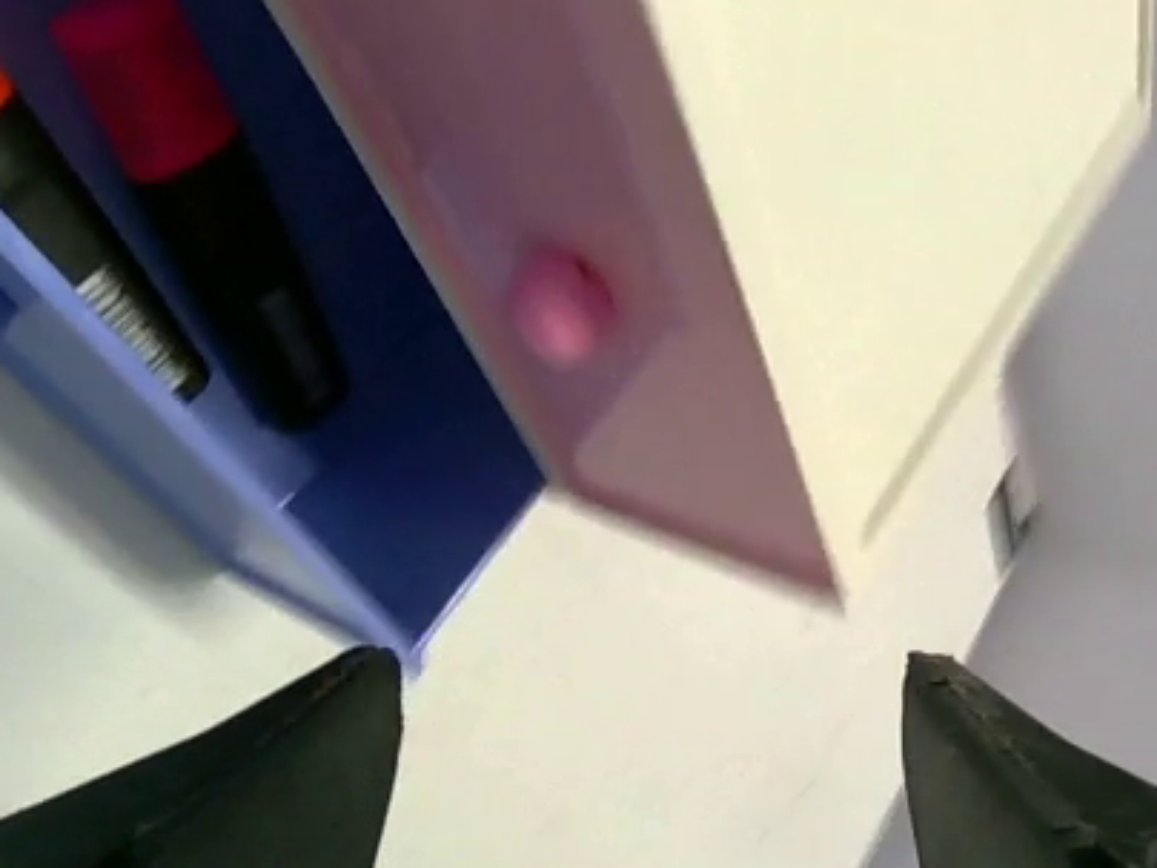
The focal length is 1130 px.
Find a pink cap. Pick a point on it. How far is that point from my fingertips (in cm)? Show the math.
Where the fingertips would meet: pixel (645, 676), depth ≈ 14.9 cm
Pink cap: pixel (124, 38), depth ≈ 22.3 cm
Ahead = object depth − fingertip depth = 22.3 − 14.9 = 7.4 cm
Right of the fingertips ≈ -10.7 cm
Down from the fingertips ≈ -11.9 cm
Straight-line distance = √(ahead² + right² + down²) = √(7.4² + (-10.7)² + (-11.9)²) = 17.6 cm
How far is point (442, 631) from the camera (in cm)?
37.9
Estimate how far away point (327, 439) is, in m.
0.306
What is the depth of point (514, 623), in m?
0.408
